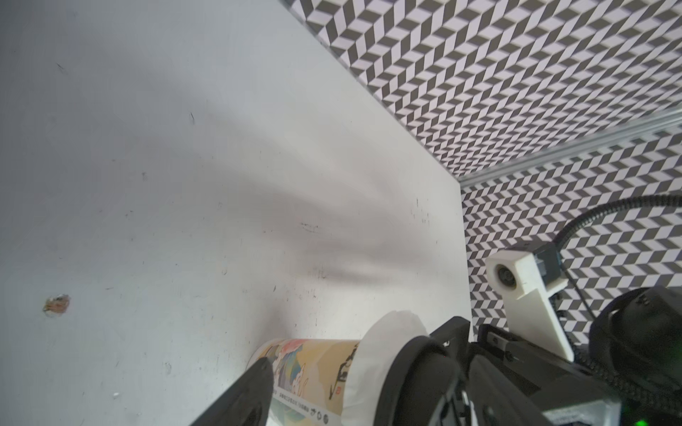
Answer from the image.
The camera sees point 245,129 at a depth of 0.28 m.
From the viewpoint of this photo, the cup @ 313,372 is 0.16 m away.
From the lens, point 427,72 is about 0.47 m away.
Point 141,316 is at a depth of 0.18 m.
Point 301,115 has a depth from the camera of 0.35 m.
